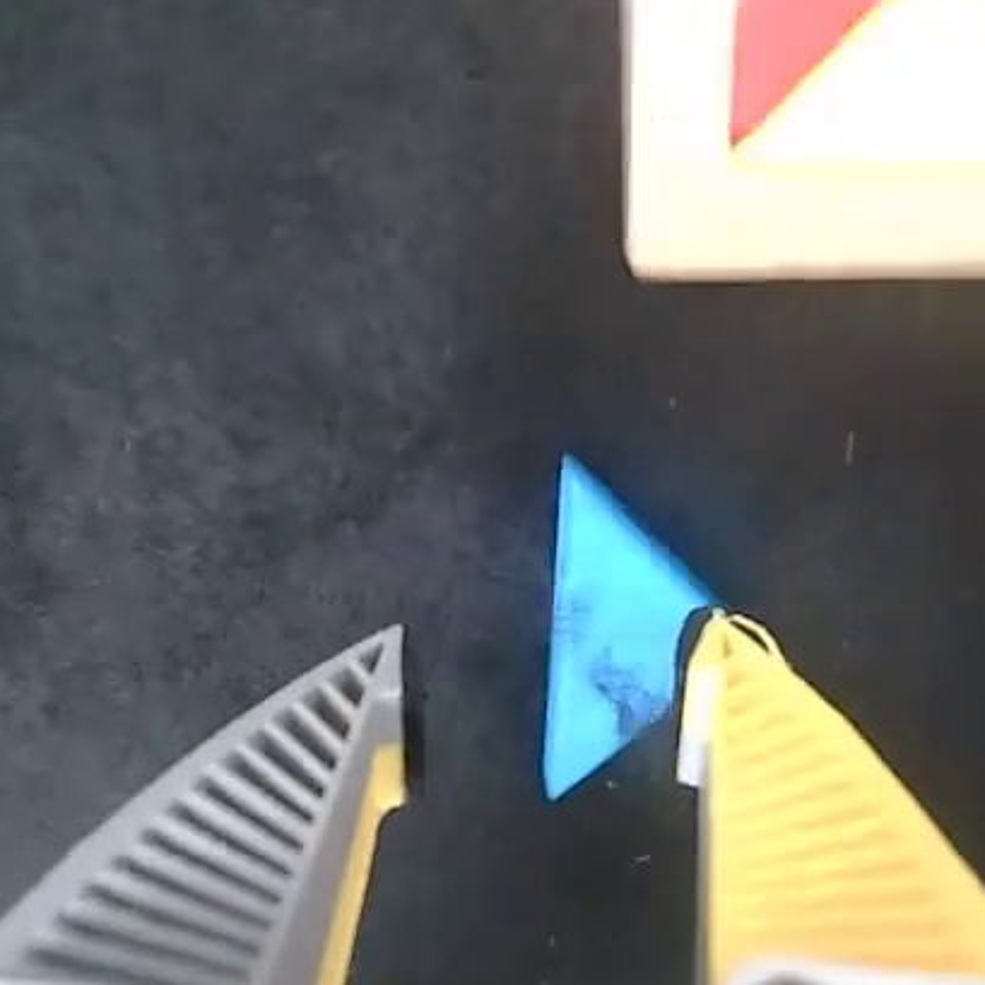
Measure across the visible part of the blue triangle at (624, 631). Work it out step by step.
Physical size ≈ 1.8 cm
Edges: (550, 627), (683, 635)
Apparent size = √((683 − 550)² + (635 − 627)²) = 133 px
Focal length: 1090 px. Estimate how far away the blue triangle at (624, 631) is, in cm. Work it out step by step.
Distance from the camera = focal length × physical size / apparent size = 1090 × 1.8 / 133 = 14.8 cm
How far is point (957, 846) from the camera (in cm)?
16.8
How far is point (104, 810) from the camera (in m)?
0.17
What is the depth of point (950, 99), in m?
0.12
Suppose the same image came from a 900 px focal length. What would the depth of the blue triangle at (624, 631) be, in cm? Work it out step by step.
Distance from the camera = focal length × physical size / apparent size = 900 × 1.8 / 133 = 12.2 cm
